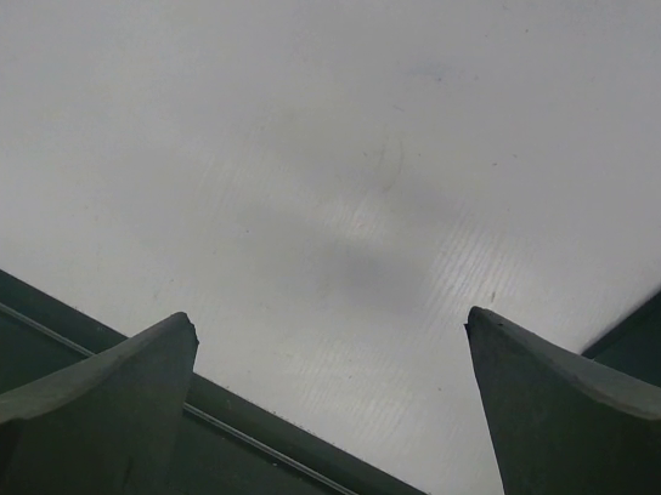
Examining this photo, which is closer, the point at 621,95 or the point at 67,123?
the point at 621,95

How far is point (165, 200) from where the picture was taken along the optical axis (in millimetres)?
397

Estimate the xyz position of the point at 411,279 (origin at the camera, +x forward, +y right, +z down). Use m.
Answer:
(0.371, 0.063, 0.025)

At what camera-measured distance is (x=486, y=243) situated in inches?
14.27

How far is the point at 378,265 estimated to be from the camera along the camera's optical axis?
374 mm

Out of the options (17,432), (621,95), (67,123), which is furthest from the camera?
(67,123)

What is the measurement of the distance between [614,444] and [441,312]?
11.89 inches

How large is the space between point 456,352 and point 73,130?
36.8 cm

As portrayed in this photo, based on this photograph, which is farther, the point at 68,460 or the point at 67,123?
the point at 67,123

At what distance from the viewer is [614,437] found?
0.231 ft

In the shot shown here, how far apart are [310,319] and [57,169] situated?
0.253 m

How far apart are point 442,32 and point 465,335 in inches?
9.18

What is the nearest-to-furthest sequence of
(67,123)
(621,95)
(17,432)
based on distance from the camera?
(17,432) < (621,95) < (67,123)

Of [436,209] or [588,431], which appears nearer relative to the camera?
[588,431]

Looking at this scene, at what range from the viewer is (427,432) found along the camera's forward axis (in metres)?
0.373

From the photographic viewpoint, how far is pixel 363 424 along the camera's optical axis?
14.97 inches

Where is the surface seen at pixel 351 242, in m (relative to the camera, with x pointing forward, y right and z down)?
(0.377, 0.017, -0.004)

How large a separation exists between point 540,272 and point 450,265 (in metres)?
0.068

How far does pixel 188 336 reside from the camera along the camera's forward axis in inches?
5.64

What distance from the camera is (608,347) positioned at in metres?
0.348

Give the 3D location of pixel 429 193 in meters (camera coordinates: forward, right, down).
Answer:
(0.367, 0.077, -0.042)

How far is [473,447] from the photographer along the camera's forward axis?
369mm

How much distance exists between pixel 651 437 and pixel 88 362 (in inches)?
4.10
